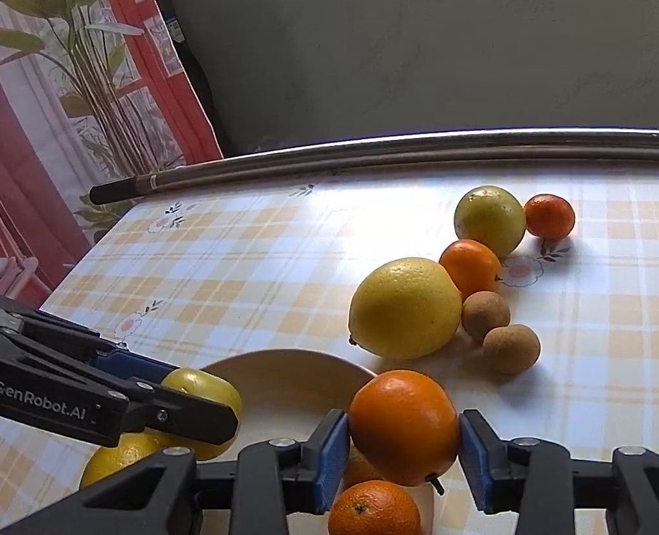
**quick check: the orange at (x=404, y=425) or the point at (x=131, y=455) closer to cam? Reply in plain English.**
The orange at (x=404, y=425) is in front.

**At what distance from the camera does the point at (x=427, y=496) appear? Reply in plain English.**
The camera is 17.6 centimeters from the point at (x=427, y=496).

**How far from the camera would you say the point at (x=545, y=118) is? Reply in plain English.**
The point at (x=545, y=118) sits about 129.5 centimeters away.

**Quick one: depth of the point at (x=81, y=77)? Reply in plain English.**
Approximately 81.9 centimeters.

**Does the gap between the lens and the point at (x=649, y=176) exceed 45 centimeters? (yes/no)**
no

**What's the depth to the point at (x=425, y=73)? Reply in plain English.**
Somewhere near 137.5 centimeters.

